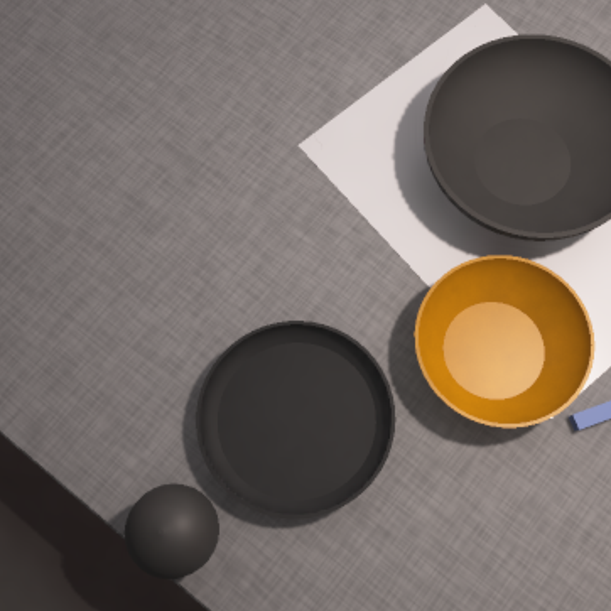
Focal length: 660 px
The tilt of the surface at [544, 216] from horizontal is 30 degrees.
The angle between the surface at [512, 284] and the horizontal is 50 degrees.
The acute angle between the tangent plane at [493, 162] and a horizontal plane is 0 degrees.
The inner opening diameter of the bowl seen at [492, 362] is 12.9 cm.
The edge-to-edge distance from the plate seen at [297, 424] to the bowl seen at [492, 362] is 2.8 cm.
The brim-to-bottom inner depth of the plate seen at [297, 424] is 1.6 cm.
